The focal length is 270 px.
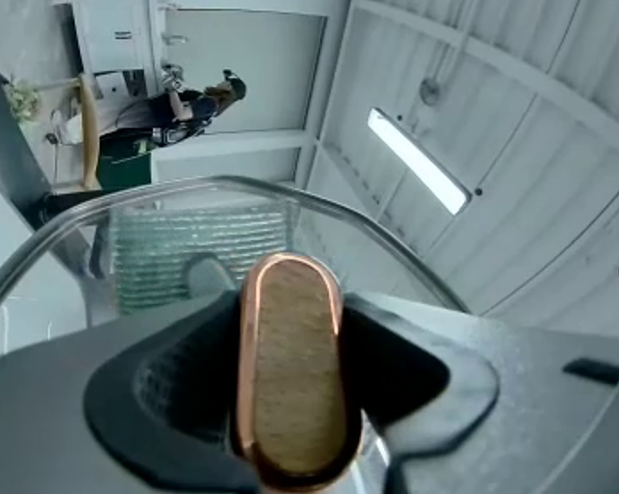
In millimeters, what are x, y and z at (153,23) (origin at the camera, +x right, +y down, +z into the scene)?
(-1191, -1608, 1345)

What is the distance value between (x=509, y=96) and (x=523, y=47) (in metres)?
0.336

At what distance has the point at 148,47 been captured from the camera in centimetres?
147.8

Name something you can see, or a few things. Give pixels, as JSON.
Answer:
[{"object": "cloth", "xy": [176, 247]}]

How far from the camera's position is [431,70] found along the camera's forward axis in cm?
177.7

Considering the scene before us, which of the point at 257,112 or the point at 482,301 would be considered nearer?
the point at 482,301

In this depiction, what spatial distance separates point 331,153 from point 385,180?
972 mm

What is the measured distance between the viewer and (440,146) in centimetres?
199.1

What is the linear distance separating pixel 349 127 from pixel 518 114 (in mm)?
2070

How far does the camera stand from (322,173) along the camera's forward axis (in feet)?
12.879

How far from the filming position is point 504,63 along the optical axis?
115.0 centimetres

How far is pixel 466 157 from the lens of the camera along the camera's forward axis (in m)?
1.805

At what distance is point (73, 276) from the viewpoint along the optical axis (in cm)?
44.5

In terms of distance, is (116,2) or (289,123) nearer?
(116,2)

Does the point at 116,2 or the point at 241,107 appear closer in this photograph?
the point at 116,2

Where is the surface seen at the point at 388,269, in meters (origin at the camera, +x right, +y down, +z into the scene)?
(0.922, 0.281, 3.189)

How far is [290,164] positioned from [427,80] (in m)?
2.753

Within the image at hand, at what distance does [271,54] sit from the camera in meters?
2.402
